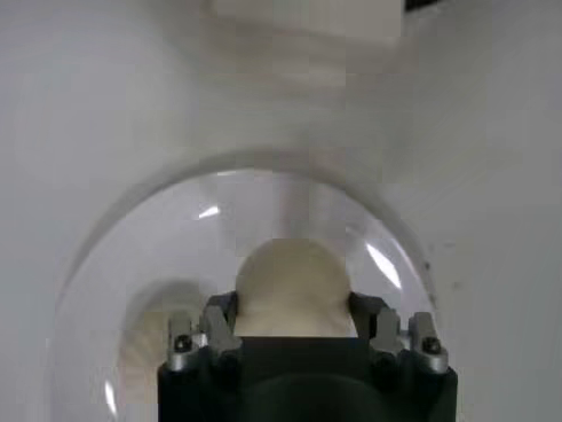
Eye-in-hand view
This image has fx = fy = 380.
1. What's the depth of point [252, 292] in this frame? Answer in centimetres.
23.0 cm
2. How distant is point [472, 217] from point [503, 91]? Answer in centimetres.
12.9 cm
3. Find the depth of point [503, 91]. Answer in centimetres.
36.6 cm
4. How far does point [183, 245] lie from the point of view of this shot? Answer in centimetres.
31.3 cm
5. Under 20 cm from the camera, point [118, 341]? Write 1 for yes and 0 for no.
0
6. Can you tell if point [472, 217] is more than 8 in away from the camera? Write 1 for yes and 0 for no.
1
